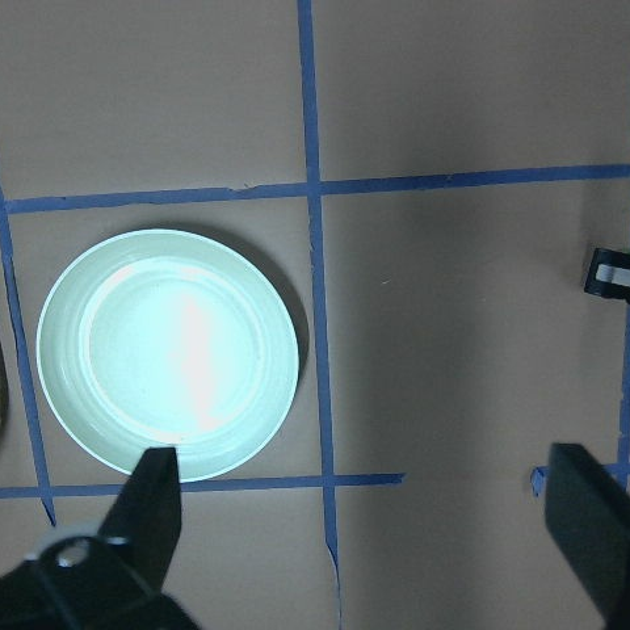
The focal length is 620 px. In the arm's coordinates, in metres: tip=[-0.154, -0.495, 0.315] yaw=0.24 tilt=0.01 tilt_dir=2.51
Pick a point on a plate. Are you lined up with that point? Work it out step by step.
Plate: pixel (166, 337)
Where the gripper would land: (345, 283)
Offset right in the image ≈ -0.139 m
Offset up in the image ≈ -0.040 m
Image right, in the arm's axes = (cos(yaw), sin(yaw)) = (cos(0.24), sin(0.24)) = (0.971, 0.238)
Image up, in the arm's axes = (-sin(yaw), cos(yaw)) = (-0.238, 0.971)
Move = offset right × image right + offset up × image up = -0.139 × (0.971, 0.238) + (-0.040) × (-0.238, 0.971) = (-0.125, -0.072) m
Goal = tip + move = (-0.154, -0.495) + (-0.125, -0.072) = (-0.279, -0.567) m
Length of the move = √((-0.125)² + (-0.072)²) = 0.144 m
Lined up (within 0.02 m)? 0.144 ≥ 0.02, so no
